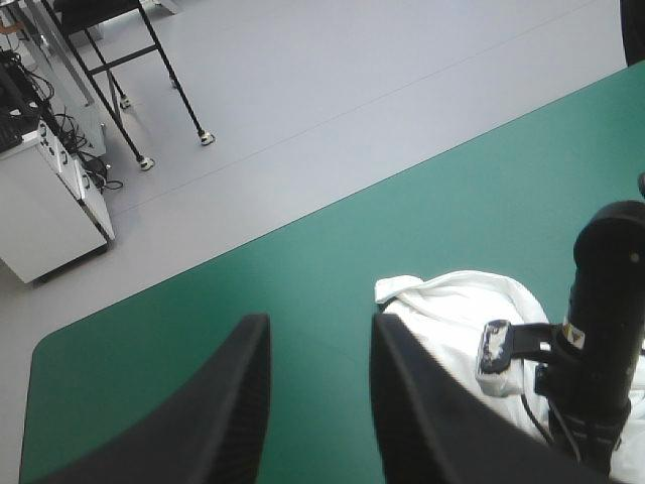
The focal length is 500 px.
Operator: distance camera pixel (x=349, y=399)
Robot: 0.57 metres
Operator: Distance from pixel (x=344, y=82) to pixel (x=535, y=172)?
Robot: 2.15 metres
Operator: Along the viewing direction, how far away is pixel (x=408, y=82)?
Robot: 2.62 metres
Operator: Need the closer of pixel (x=510, y=246) and pixel (x=344, y=82) to the camera.
Robot: pixel (x=510, y=246)
Operator: Next: pixel (x=210, y=236) or pixel (x=535, y=172), which is closer to the camera?
Robot: pixel (x=535, y=172)
